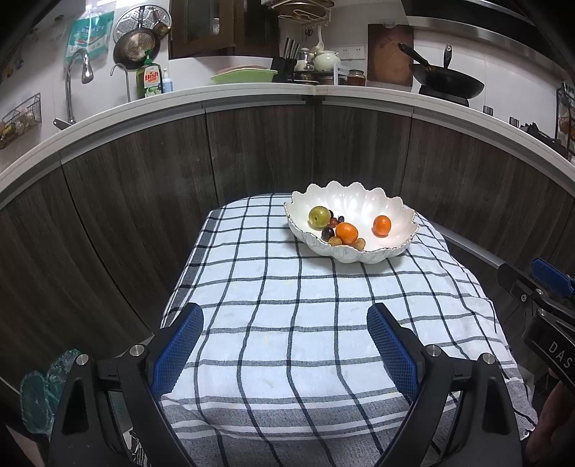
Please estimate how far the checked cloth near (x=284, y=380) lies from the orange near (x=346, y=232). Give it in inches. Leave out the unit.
11.5
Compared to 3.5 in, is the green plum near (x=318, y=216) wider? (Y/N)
N
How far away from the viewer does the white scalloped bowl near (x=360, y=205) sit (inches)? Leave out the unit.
21.1
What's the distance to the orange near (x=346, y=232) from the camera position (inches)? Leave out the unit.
16.6
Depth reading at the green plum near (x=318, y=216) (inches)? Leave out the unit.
18.4
